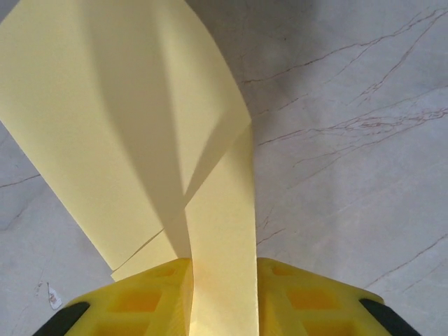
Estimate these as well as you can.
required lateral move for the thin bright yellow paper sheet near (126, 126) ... left
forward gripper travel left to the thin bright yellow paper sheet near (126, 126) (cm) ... 3.1
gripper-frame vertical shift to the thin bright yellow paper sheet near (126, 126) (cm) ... up by 4.2
